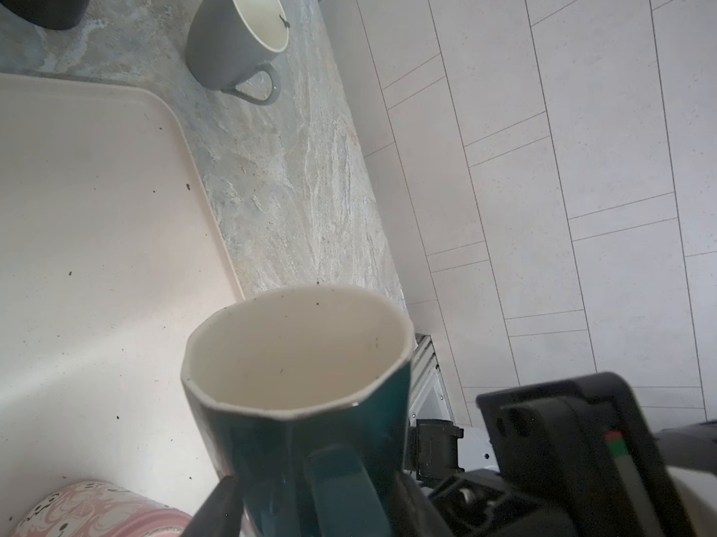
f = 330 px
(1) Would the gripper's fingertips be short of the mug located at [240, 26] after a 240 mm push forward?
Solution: Yes.
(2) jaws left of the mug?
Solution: No.
